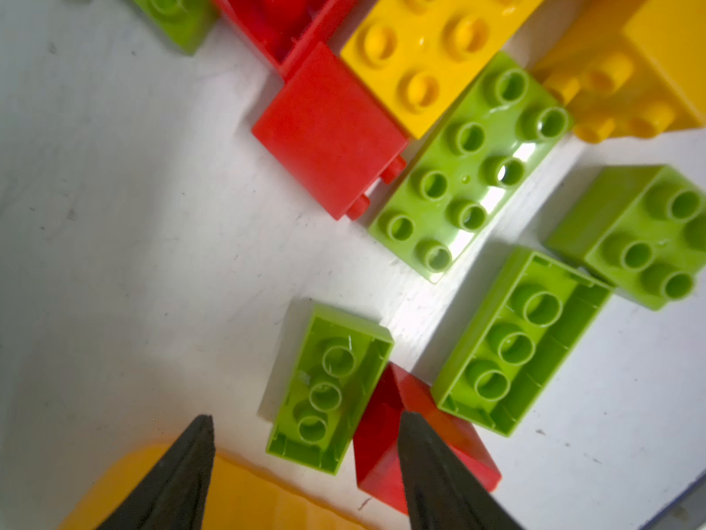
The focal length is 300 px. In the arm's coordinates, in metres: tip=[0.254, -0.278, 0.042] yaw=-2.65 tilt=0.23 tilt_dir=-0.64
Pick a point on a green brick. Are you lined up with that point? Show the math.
Green brick: at (345, 350)
Spot straight below the gripper: (312, 382)
Offset right in the image ≈ 0.012 m
Offset up in the image ≈ 0.013 m
Image right, in the arm's axes = (cos(yaw), sin(yaw)) = (cos(-2.65), sin(-2.65)) = (-0.882, -0.472)
Image up, in the arm's axes = (-sin(yaw), cos(yaw)) = (0.472, -0.882)
Move = offset right × image right + offset up × image up = 0.012 × (-0.882, -0.472) + 0.013 × (0.472, -0.882) = (-0.004, -0.017) m
New position = tip + move = (0.254, -0.278) + (-0.004, -0.017) = (0.250, -0.295) m
Distance to move = √((-0.004)² + (-0.017)²) = 0.017 m
Lined up (within 0.02 m)? 0.017 < 0.02, so yes
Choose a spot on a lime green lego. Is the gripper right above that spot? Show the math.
Lime green lego: at (504, 124)
Spot straight below the gripper: (312, 382)
Offset right in the image ≈ 0.059 m
Offset up in the image ≈ 0.087 m
Image right, in the arm's axes = (cos(yaw), sin(yaw)) = (cos(-2.65), sin(-2.65)) = (-0.882, -0.472)
Image up, in the arm's axes = (-sin(yaw), cos(yaw)) = (0.472, -0.882)
Move = offset right × image right + offset up × image up = 0.059 × (-0.882, -0.472) + 0.087 × (0.472, -0.882) = (-0.011, -0.105) m
New position = tip + move = (0.254, -0.278) + (-0.011, -0.105) = (0.243, -0.383) m
Distance to move = √((-0.011)² + (-0.105)²) = 0.106 m
Lined up (within 0.02 m)? 0.106 ≥ 0.02, so no
